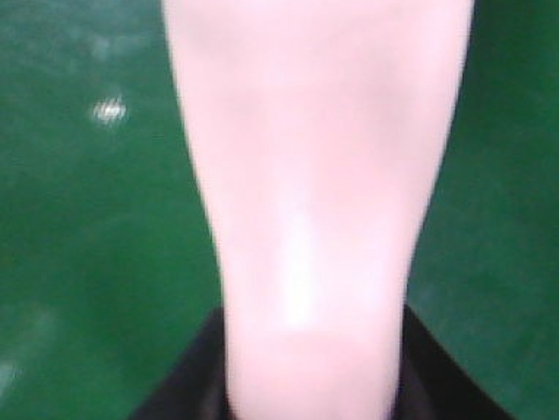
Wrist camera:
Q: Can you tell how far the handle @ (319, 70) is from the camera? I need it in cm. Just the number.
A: 8.8
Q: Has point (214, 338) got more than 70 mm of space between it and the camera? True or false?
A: True.
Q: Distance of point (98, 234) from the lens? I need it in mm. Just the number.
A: 170
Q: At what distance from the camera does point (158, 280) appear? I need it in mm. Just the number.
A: 173
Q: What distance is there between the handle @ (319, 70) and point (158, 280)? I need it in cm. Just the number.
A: 9.7
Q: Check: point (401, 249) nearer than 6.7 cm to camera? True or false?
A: False.
